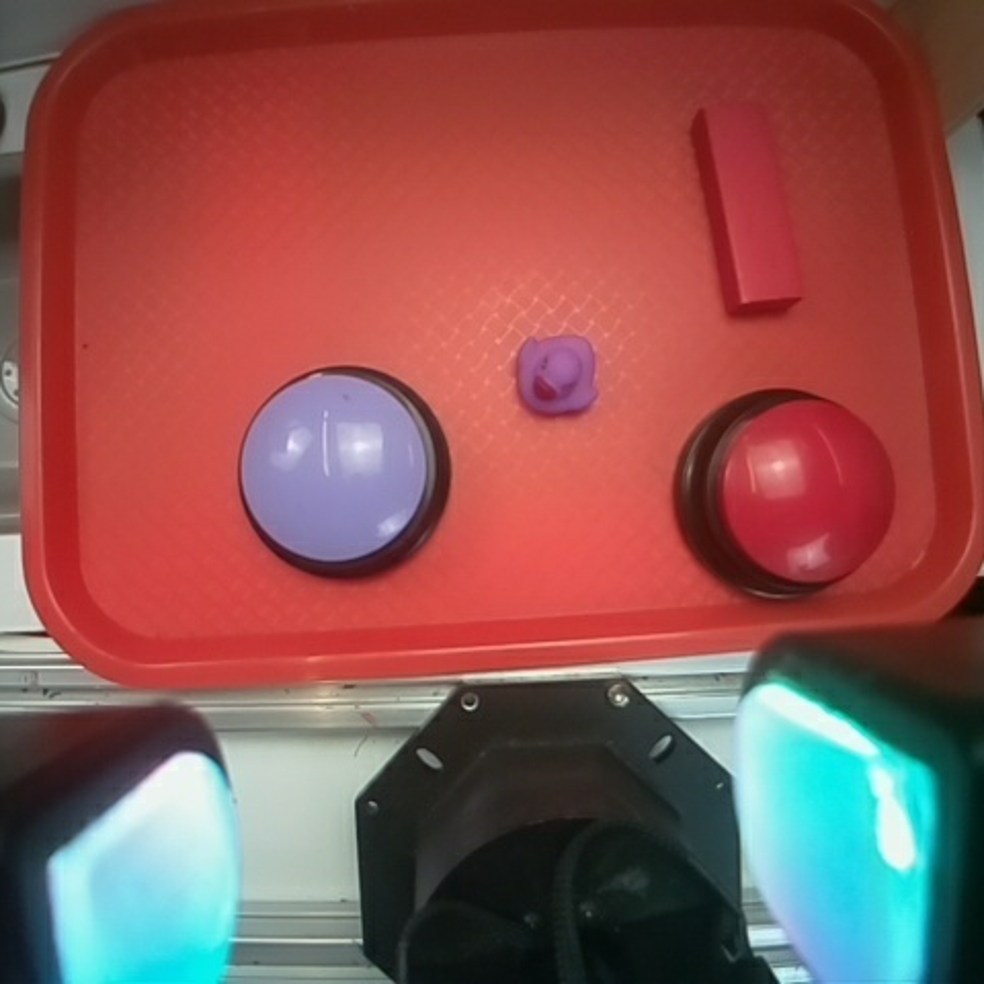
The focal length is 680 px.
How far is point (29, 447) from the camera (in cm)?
27.9
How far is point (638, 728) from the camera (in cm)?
27.0
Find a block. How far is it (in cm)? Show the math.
Pixel: (747, 210)
Edges: (711, 214), (785, 200)
Size in the image = √((785 - 711)² + (214 - 200)²) = 75 px
Real size ≈ 3.3 cm
Depth = focal length · real size / size in the image = 680 · 3.3 / 75 = 29.9 cm
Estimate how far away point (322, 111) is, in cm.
29.6
